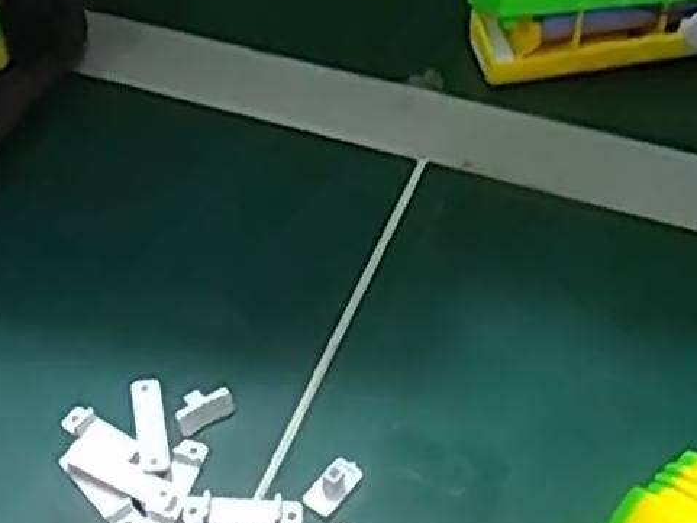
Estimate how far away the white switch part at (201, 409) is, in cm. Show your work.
Edges: (176, 421), (231, 392)
Physical size ≈ 2.0 cm
Size in pixels = √((231 - 176)² + (421 - 392)²) = 62 px
Focal length ≈ 1010 px
Depth = focal length · physical size / size in pixels = 1010 · 2.0 / 62 = 32.6 cm
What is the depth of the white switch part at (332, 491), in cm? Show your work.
Edges: (354, 462), (311, 512)
Physical size ≈ 2.1 cm
Size in pixels = √((354 - 311)² + (512 - 462)²) = 66 px
Depth = focal length · physical size / size in pixels = 1010 · 2.1 / 66 = 32.1 cm
